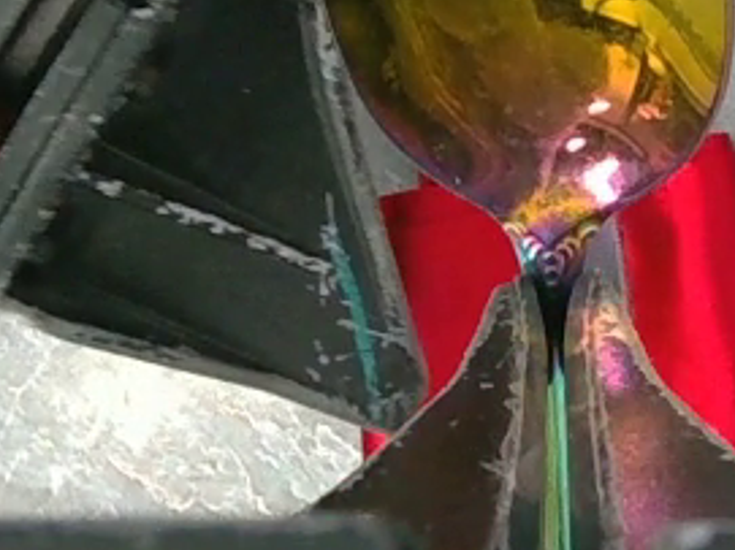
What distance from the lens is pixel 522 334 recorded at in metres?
0.123

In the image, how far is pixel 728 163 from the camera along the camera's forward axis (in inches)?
8.93

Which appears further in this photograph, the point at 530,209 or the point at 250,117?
the point at 250,117

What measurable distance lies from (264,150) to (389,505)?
0.115m

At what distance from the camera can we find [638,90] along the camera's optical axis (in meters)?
0.118

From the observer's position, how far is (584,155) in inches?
4.75

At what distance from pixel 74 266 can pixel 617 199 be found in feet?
0.310

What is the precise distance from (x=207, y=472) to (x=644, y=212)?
113 millimetres

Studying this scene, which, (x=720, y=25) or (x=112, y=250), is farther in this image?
(x=112, y=250)

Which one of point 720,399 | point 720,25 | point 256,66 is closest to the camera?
point 720,25

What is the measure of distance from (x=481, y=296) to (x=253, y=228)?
0.199 ft

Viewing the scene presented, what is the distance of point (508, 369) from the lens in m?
0.112

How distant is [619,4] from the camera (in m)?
0.116

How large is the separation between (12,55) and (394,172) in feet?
0.371

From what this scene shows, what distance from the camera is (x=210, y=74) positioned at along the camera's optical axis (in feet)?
0.600

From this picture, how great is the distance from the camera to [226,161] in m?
0.189

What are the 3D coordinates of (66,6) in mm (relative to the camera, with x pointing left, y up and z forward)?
(38, 35, 159)

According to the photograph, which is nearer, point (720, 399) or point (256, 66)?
point (256, 66)

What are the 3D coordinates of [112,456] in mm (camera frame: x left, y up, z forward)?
(55, -40, 280)

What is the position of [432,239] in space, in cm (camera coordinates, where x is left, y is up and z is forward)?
(-1.4, 0.7, 23.7)

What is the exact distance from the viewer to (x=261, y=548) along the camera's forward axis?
36 mm

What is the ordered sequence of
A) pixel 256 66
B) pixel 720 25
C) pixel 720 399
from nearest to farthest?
pixel 720 25 < pixel 256 66 < pixel 720 399

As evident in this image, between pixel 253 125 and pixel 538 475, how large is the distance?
110mm
